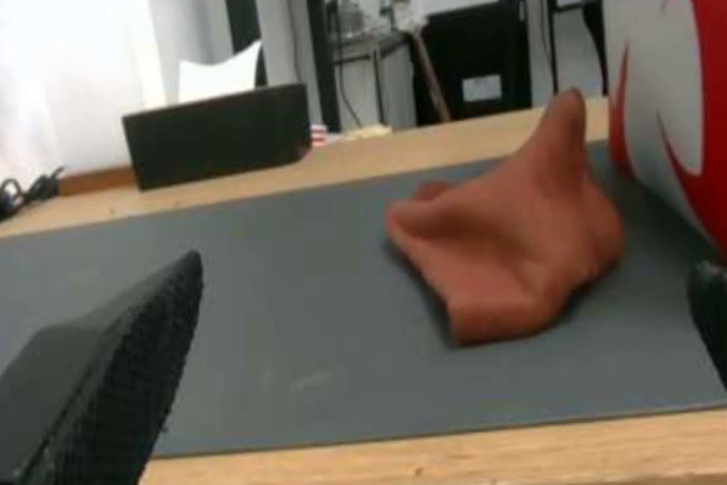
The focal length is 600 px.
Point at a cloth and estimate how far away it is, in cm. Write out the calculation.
Position in the image: (507, 243)
Endpoints: (433, 289), (594, 183)
Size in the image = √((594 - 433)² + (289 - 183)²) = 193 px
Real size ≈ 9.9 cm
Distance = focal length · real size / size in the image = 600 · 9.9 / 193 = 30.8 cm
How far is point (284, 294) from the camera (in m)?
0.376
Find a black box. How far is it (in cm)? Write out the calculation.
Position in the image: (255, 129)
Endpoints: (130, 152), (309, 119)
Size in the image = √((309 - 130)² + (152 - 119)²) = 182 px
Real size ≈ 24.2 cm
Distance = focal length · real size / size in the image = 600 · 24.2 / 182 = 79.8 cm
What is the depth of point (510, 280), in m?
0.292
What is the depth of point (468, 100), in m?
2.806
